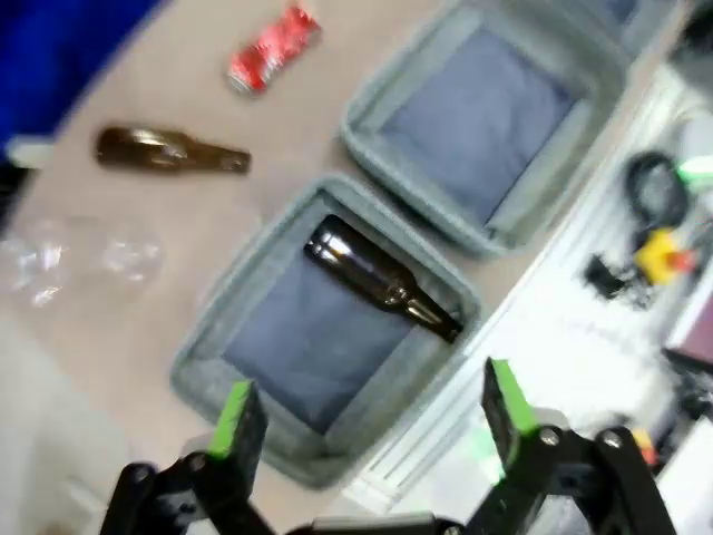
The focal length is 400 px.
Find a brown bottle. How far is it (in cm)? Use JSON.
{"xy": [338, 247], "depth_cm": 40.5}
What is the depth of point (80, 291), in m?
0.45
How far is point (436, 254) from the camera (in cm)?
37.8
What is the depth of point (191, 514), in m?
0.09
